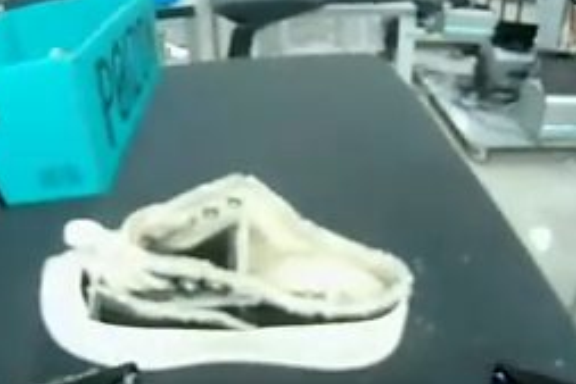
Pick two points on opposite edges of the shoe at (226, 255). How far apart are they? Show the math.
True span ≈ 12.4 cm
Opposite edges: (226, 178), (226, 362)
Apparent span = 362 − 178 = 184 px
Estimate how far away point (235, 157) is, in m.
0.54
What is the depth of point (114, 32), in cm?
50.6
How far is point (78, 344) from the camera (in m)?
0.30
